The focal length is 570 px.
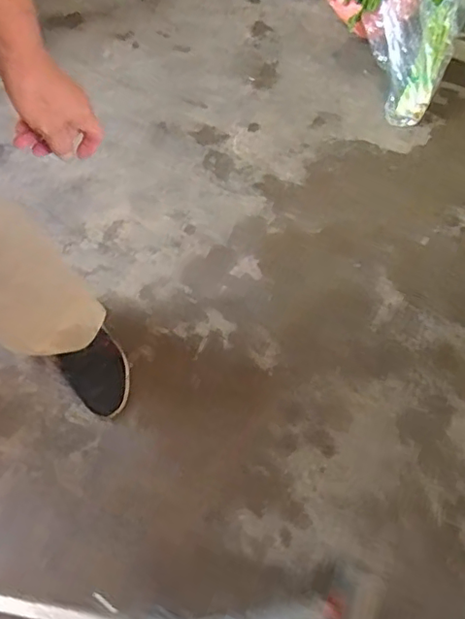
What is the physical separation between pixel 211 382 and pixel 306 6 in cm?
102.2

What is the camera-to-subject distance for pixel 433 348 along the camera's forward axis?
107.5cm

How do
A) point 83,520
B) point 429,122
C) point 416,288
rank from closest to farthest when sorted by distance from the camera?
point 83,520
point 416,288
point 429,122

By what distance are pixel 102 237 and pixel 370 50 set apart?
0.796 meters

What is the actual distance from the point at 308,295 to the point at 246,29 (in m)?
0.743

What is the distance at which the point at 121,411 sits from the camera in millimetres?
1062

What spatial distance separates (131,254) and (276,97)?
0.512m

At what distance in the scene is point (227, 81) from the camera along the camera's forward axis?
1316mm

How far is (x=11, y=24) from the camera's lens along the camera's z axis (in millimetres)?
465

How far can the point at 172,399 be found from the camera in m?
1.051

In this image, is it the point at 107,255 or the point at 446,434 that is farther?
the point at 107,255

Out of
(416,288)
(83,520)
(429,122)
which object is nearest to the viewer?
(83,520)

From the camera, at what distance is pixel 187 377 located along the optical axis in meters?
1.064

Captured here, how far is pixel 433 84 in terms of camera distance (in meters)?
1.193

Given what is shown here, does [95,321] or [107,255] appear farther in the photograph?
[107,255]

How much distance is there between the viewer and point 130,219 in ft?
3.904

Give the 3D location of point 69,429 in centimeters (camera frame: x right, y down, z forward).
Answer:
(-28.0, 20.2, 106.2)

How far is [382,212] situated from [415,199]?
81 millimetres

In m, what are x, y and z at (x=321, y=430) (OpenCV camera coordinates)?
(0.161, 0.210, 1.032)

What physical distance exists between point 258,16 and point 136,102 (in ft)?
1.391

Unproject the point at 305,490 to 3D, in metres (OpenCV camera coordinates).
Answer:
(0.126, 0.301, 1.003)

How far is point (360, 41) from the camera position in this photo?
133.5 cm
